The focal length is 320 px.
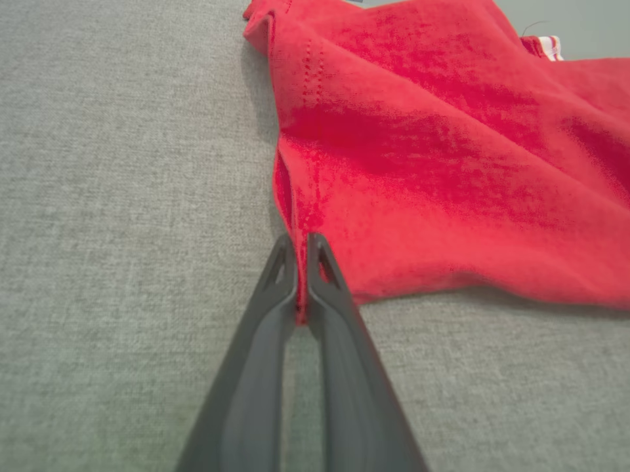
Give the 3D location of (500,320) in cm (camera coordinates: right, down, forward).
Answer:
(6.2, 2.8, 11.2)

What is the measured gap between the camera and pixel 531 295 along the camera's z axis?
118mm

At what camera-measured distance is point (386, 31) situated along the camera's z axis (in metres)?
0.157

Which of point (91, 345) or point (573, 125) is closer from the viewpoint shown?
point (91, 345)

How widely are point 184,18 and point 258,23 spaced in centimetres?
5.7

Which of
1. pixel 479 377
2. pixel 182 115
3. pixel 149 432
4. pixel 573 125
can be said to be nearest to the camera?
pixel 149 432

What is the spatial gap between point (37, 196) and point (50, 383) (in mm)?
58

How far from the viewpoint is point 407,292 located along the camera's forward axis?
11.0 cm

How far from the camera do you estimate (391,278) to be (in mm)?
107

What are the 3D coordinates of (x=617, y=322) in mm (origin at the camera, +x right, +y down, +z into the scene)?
(114, 33, 125)

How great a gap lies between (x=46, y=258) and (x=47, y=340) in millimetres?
24

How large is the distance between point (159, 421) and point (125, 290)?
0.117 ft

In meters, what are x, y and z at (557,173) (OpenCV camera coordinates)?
(0.102, -0.026, 0.139)

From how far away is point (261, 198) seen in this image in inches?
4.49

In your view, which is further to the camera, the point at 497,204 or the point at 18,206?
the point at 497,204

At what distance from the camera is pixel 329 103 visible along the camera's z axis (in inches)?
5.11

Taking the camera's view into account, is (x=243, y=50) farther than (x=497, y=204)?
Yes

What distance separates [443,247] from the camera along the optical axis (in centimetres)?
11.8

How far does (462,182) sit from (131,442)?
13.7cm

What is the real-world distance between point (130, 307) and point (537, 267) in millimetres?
134

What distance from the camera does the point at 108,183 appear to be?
102 mm

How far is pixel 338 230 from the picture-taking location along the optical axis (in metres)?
0.113

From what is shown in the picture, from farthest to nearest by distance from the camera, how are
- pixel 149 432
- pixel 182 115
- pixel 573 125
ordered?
1. pixel 573 125
2. pixel 182 115
3. pixel 149 432
